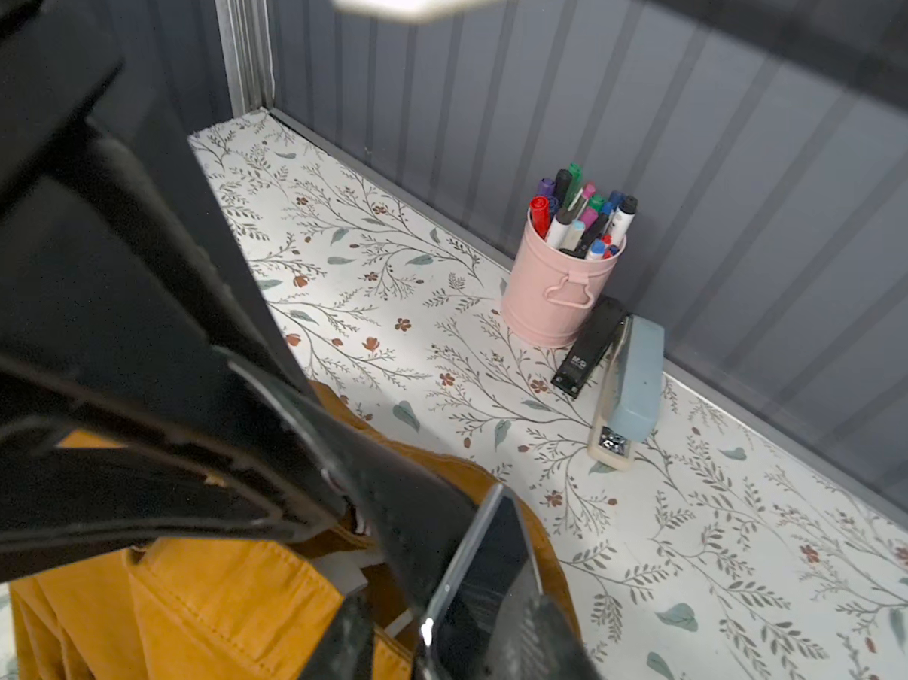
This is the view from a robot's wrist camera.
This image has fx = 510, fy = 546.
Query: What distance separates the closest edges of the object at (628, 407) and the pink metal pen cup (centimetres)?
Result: 3.8 cm
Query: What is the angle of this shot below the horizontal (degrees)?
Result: 49°
